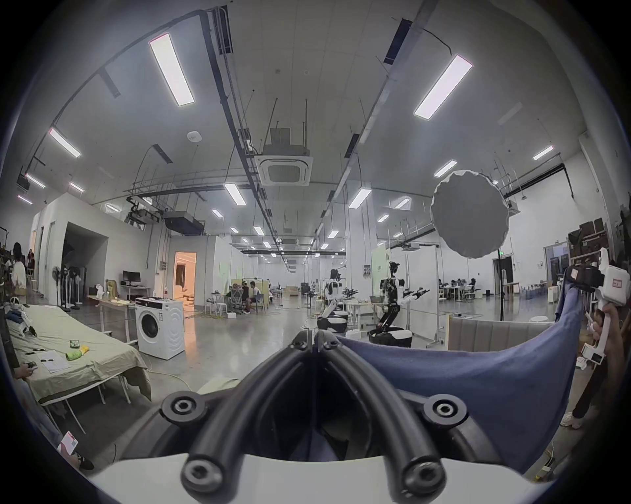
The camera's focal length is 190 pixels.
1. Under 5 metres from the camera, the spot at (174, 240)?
no
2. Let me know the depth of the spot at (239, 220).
around 8.31 metres
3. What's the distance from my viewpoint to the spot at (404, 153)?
around 5.27 metres
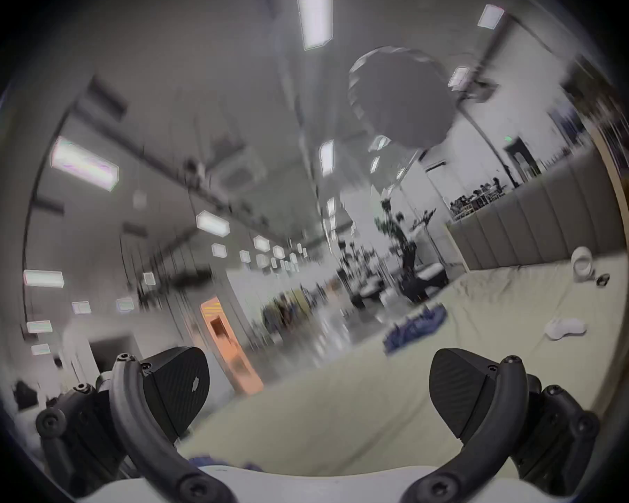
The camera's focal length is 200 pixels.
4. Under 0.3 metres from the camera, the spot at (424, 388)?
no
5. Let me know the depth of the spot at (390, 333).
around 0.90 metres
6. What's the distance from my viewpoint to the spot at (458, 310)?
around 0.64 metres
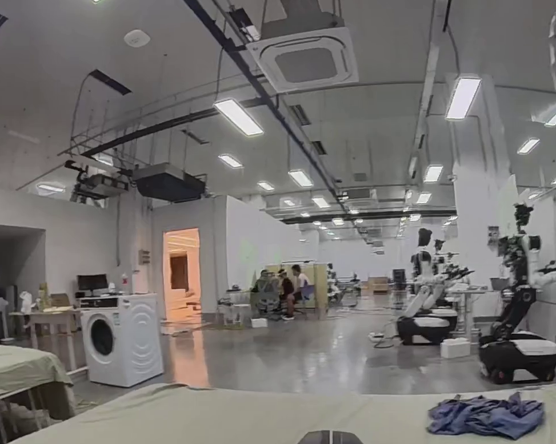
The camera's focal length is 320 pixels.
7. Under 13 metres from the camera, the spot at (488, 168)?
yes
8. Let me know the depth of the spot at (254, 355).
around 3.94 metres
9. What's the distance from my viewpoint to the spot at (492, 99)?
around 5.84 metres
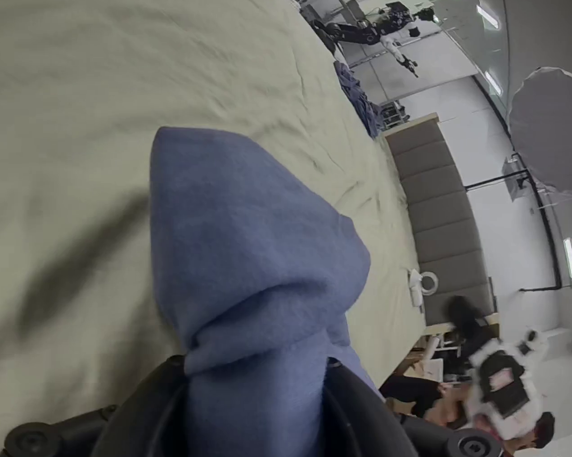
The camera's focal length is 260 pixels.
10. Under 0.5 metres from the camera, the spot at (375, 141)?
no
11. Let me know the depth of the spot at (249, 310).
around 0.08 metres
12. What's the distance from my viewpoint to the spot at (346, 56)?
around 3.34 metres
